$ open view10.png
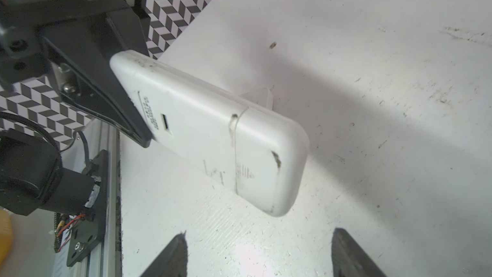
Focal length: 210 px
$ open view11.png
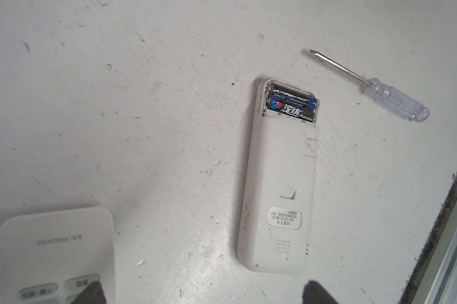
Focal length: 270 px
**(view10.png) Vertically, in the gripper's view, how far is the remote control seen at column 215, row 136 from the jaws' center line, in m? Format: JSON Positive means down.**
{"down_m": -0.034}

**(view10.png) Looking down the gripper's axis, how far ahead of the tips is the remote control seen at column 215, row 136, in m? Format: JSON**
{"result_m": 0.030}

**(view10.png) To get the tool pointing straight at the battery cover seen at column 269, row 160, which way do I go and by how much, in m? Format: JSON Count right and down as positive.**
{"right_m": 0.009, "down_m": -0.034}

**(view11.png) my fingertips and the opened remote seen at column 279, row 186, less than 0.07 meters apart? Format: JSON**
{"result": false}

